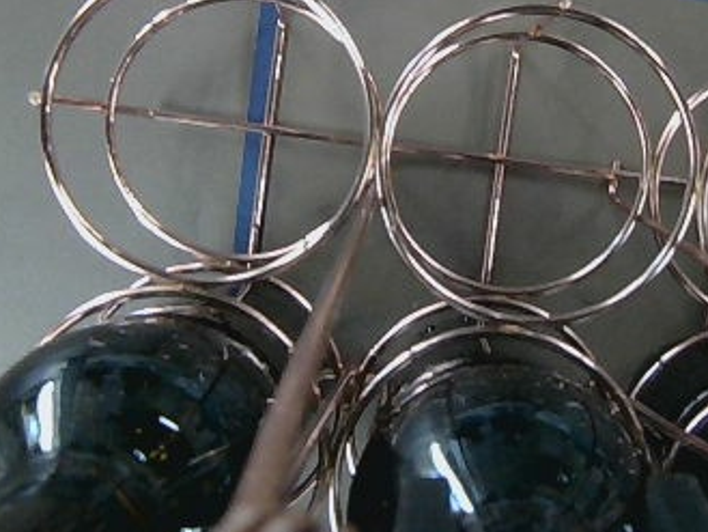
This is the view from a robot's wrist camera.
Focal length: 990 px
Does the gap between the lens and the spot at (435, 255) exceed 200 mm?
Yes.
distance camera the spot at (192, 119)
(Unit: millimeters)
Approximately 375 mm.
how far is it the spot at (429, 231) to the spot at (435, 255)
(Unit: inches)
My estimate is 0.4 in.
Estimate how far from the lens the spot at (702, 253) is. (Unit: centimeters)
It's roughly 36.2 cm from the lens.
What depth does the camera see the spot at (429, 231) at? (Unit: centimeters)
Estimated at 37.5 cm.
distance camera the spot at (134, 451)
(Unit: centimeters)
It's about 22.0 cm away.
